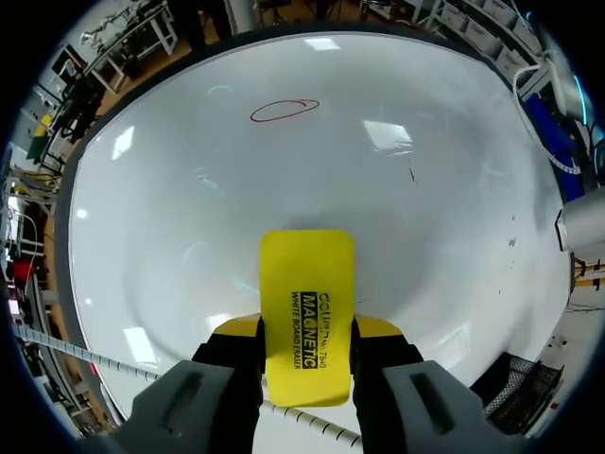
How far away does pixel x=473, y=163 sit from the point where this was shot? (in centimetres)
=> Roughly 13.5 cm.
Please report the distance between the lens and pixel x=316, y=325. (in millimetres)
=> Its depth is about 97 mm.
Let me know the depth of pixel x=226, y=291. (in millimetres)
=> 123 mm, roughly.
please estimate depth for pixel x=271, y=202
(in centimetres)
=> Pixel x=271, y=202 sits about 13.2 cm away.
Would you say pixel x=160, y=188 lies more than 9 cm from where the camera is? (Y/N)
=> Y
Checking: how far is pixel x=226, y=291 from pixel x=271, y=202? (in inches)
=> ~2.7 in
